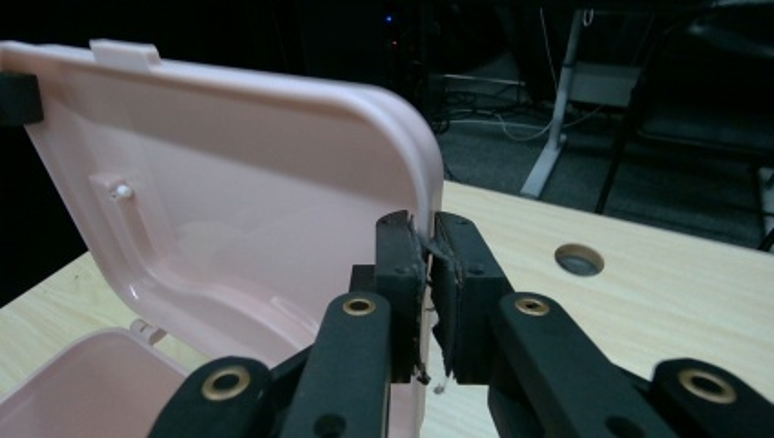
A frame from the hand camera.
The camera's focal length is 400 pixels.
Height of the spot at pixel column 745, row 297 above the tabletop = 0 centimetres.
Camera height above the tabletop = 31 centimetres.
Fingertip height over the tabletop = 24 centimetres.
